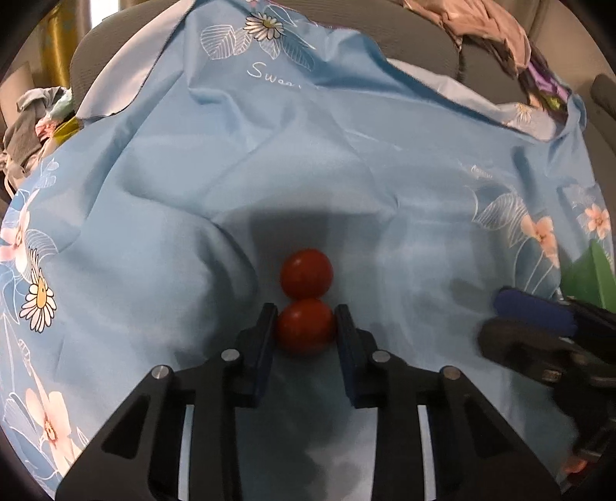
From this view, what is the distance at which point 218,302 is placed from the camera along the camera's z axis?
100 mm

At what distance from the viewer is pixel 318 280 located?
11.9cm

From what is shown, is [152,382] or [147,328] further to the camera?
[147,328]

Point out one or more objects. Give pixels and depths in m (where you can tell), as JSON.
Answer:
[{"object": "green box", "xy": [589, 273]}, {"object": "light blue flowered cloth", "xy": [308, 162], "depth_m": 0.148}]

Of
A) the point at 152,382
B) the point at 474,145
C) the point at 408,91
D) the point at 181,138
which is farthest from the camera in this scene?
the point at 408,91

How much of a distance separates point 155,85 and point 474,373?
45.8cm

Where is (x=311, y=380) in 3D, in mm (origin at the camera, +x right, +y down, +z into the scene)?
(1, 66, 109)

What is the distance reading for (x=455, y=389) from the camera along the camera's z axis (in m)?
0.06

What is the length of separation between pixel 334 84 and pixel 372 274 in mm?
311

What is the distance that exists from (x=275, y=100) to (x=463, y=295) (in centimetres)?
26.5

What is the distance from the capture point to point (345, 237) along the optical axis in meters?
0.14

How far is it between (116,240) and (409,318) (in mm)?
187

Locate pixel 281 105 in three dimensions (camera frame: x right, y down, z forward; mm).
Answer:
(-29, -153, 212)

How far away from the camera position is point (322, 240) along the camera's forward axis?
5.33 inches

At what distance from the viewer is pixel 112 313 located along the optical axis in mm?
86

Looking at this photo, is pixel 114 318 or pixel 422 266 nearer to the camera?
pixel 114 318

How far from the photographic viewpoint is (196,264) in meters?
0.10

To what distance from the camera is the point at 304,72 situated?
28.0cm
